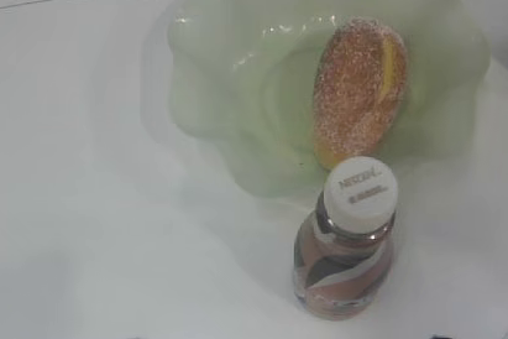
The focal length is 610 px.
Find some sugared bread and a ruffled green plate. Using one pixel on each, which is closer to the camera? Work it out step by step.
Sugared bread: pixel (355, 87), depth ~ 39.6 cm
Ruffled green plate: pixel (214, 94), depth ~ 43.7 cm
Comparison: 39.6 < 43.7
Closer to the camera: sugared bread
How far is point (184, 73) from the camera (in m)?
0.418
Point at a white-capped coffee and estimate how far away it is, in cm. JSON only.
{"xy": [347, 249], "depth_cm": 28.9}
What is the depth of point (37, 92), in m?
0.466
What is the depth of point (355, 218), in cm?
26.0
